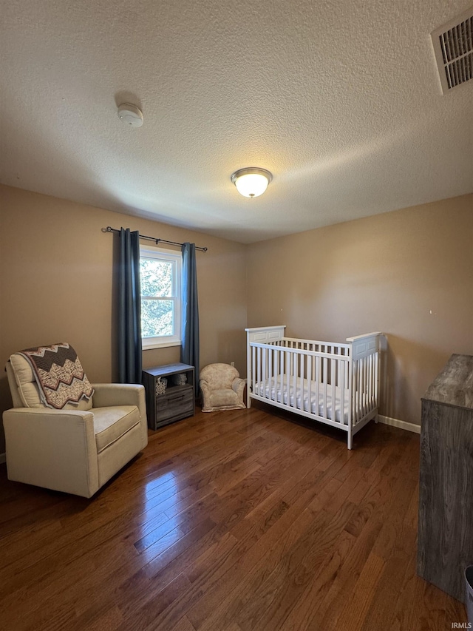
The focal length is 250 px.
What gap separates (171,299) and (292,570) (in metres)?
2.89

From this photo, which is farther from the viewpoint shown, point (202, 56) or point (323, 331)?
point (323, 331)

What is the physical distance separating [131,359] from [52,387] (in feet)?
2.82

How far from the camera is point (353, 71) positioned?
1131 millimetres

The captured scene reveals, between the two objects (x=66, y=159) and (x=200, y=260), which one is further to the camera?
(x=200, y=260)

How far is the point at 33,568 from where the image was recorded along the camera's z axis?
129 cm

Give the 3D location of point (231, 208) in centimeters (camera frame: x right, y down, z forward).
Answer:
(-5, -118, 277)

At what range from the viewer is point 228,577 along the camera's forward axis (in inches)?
49.1

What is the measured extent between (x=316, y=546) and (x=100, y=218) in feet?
10.9

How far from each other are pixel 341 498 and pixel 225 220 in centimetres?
295

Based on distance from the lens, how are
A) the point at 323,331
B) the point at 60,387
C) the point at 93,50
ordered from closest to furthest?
the point at 93,50 → the point at 60,387 → the point at 323,331

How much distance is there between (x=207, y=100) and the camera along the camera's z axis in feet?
4.22

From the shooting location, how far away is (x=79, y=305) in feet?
8.61

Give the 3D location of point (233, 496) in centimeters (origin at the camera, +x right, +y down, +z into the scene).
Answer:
(-2, 128, 176)

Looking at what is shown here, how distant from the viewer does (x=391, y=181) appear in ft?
7.00

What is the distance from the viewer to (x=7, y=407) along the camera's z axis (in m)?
2.21

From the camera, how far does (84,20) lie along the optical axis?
0.92m

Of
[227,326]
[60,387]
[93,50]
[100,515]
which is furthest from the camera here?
[227,326]

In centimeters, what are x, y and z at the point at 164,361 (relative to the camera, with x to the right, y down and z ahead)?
(-95, 61, 331)

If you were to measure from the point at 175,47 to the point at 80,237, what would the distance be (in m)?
2.12

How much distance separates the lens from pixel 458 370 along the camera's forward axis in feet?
5.79

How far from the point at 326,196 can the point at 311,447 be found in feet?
7.89

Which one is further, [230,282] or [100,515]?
[230,282]
